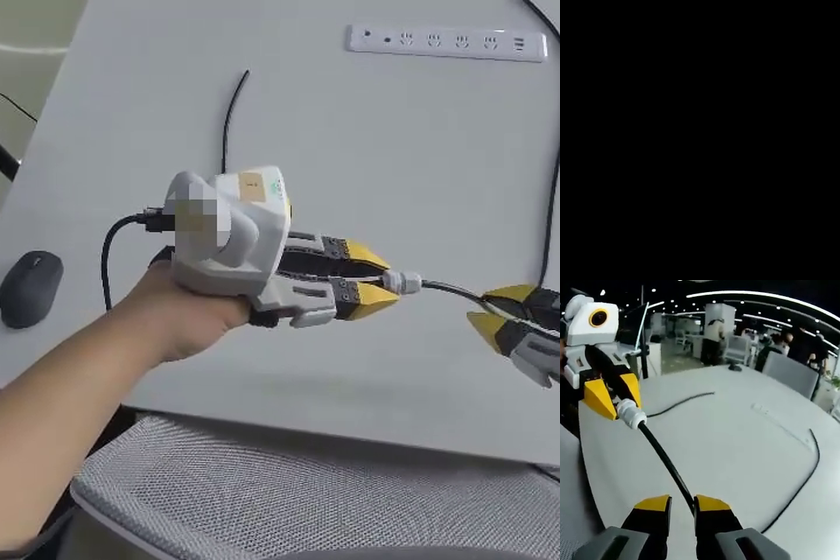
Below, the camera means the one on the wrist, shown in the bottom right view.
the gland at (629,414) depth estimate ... 114 millimeters
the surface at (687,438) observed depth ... 351 millimeters
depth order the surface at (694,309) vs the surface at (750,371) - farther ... The surface at (694,309)
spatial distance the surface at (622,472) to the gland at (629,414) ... 194 millimeters
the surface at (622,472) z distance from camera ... 242 millimeters
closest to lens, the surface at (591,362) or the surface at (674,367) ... The surface at (591,362)
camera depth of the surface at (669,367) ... 3231 millimeters
